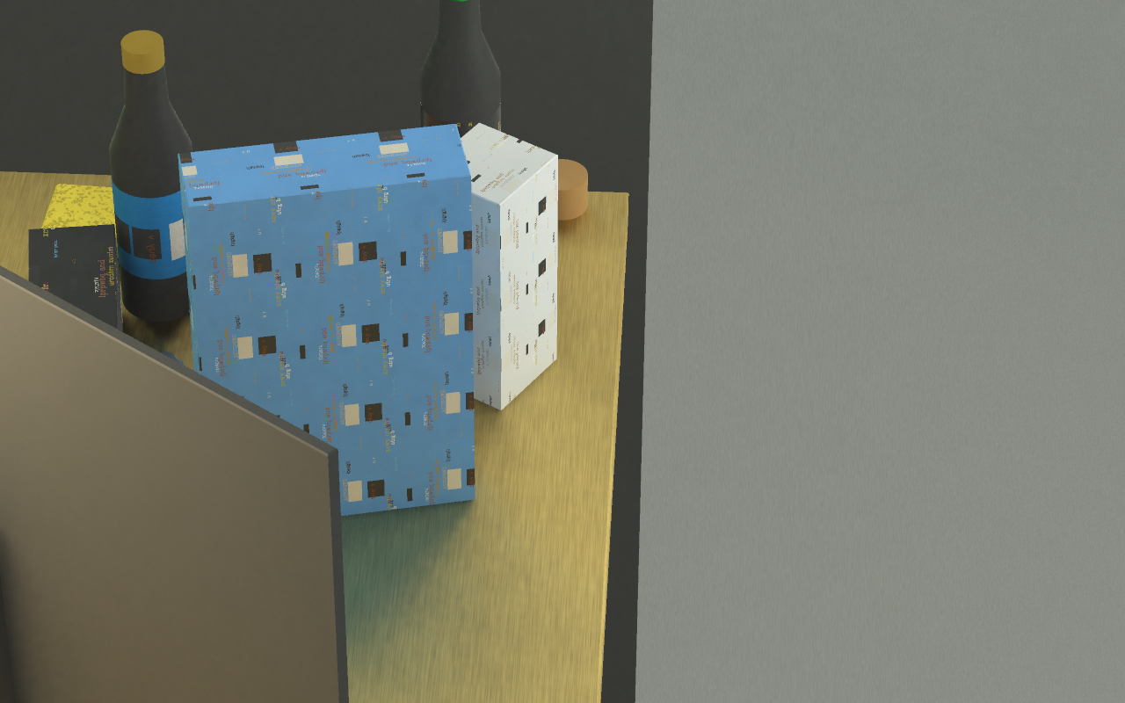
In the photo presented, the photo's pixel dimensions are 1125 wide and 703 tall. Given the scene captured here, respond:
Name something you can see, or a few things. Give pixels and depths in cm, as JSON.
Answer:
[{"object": "box", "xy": [511, 262], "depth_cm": 262.9}]

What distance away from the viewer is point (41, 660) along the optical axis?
7.364 feet

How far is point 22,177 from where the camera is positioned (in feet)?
9.561

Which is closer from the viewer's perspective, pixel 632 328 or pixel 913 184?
pixel 632 328

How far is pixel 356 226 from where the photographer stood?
2454 mm

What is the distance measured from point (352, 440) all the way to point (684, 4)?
7.425ft

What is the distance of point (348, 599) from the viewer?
2549 mm

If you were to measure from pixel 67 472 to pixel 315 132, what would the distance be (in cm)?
121.4

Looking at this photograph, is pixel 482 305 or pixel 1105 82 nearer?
pixel 482 305

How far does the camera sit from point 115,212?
273.7 centimetres

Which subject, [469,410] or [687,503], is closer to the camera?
[469,410]

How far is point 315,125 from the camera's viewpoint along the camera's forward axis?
3294 mm

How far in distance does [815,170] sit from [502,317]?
6.181 feet

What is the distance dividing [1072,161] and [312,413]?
6.977 feet

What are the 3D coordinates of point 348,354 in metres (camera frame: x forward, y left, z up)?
(2.522, 0.144, -0.002)

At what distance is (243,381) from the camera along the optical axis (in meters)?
2.520

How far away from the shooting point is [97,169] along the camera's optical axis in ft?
10.948

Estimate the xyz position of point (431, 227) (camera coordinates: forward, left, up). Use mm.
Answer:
(2467, 86, 82)
